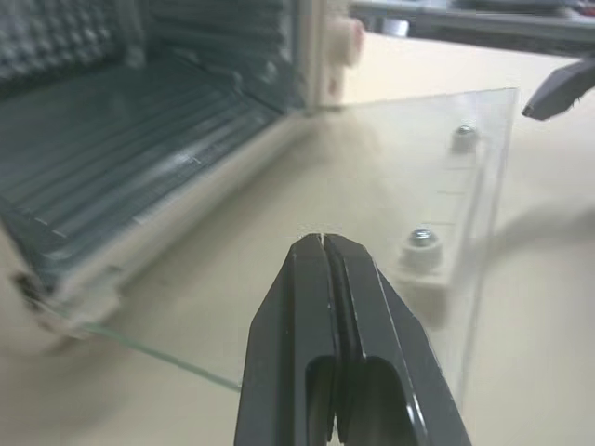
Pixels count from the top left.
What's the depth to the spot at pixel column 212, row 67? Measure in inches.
13.6 in, roughly.

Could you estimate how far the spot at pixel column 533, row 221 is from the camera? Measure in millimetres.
236 mm.

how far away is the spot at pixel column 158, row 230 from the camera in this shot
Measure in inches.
Roughly 7.5 in.

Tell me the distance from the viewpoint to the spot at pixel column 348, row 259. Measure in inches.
The camera is 3.0 in from the spot at pixel column 348, row 259.

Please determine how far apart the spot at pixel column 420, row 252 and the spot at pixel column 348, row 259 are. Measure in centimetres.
About 13.8 cm, straight-line.

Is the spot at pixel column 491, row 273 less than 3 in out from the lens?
nope

